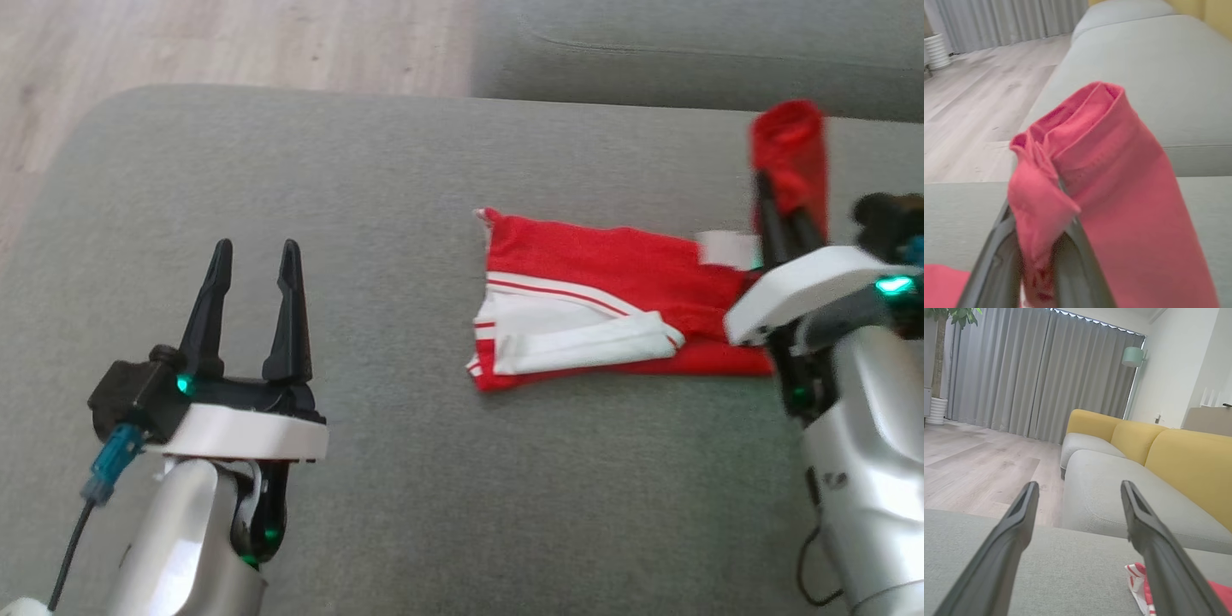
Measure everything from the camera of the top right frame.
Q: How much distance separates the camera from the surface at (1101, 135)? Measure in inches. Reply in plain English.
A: The surface at (1101, 135) lies at roughly 4.3 inches from the camera.
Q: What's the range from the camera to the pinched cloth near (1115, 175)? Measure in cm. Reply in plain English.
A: The pinched cloth near (1115, 175) lies at roughly 10.9 centimetres from the camera.
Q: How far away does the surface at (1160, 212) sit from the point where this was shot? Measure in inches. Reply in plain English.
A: Relative to the camera, the surface at (1160, 212) sits at a depth of 4.6 inches.
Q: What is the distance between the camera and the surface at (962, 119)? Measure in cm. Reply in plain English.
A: The range from the camera to the surface at (962, 119) is 154.6 centimetres.
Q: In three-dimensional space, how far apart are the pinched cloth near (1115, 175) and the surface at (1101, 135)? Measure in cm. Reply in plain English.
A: The estimated distance from the surface at (1101, 135) to the pinched cloth near (1115, 175) is 1.7 centimetres.
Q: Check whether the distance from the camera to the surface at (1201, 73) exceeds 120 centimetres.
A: no
